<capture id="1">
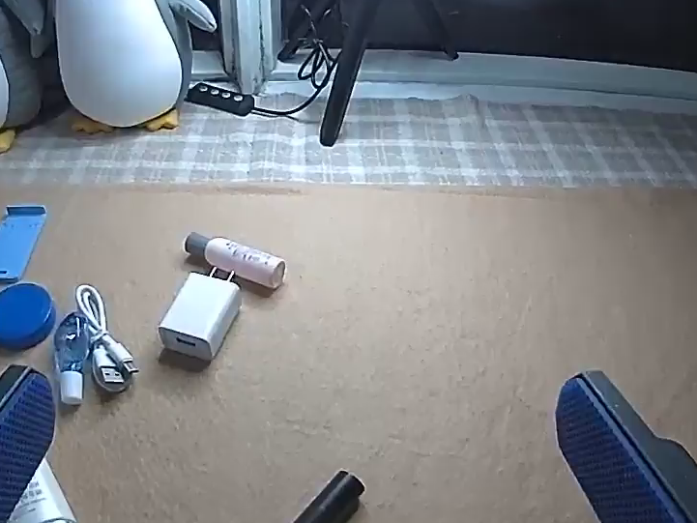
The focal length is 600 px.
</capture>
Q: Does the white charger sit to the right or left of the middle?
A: left
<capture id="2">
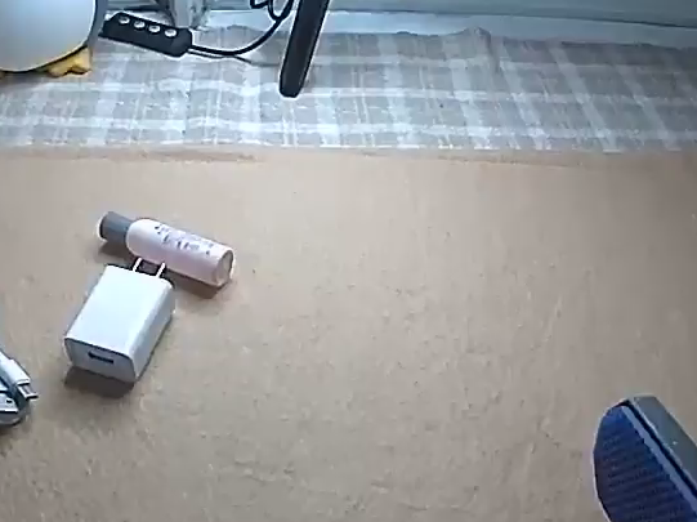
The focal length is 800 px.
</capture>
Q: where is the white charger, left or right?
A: left
